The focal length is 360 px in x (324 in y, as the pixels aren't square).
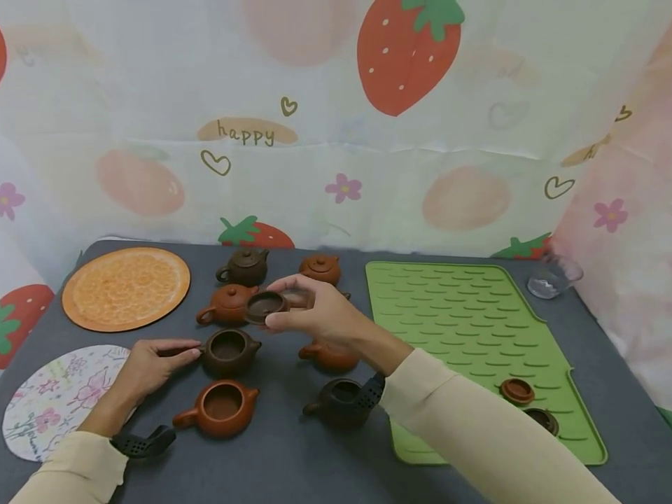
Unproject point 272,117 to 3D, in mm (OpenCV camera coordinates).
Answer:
(-97, -229, 547)

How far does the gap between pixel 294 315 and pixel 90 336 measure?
40.7 centimetres

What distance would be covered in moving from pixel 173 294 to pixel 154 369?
204mm

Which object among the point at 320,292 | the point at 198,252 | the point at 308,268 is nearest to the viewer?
the point at 320,292

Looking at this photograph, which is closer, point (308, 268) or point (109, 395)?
point (109, 395)

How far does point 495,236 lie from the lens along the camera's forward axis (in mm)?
773

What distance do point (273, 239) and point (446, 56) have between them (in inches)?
18.34

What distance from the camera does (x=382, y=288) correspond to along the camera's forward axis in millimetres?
715

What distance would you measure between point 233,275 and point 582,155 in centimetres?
63.2

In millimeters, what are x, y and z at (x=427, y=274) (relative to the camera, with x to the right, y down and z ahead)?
(190, 52, 763)

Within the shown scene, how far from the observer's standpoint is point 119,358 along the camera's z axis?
544 millimetres

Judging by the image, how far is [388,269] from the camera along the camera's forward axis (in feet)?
2.489

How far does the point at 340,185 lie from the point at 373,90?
196 mm

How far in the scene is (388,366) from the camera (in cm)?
38.1

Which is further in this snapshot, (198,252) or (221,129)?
(198,252)

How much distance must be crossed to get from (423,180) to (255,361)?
0.454 metres

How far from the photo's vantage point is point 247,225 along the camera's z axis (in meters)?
0.733

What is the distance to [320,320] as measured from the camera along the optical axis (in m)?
0.391

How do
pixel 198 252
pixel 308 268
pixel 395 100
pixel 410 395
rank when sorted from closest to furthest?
pixel 410 395
pixel 395 100
pixel 308 268
pixel 198 252

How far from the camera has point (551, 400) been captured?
579 mm

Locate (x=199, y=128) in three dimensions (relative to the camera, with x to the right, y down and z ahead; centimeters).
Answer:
(-21.9, -22.0, 56.2)

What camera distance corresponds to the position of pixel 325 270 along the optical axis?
0.675 meters

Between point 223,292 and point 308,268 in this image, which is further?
point 308,268
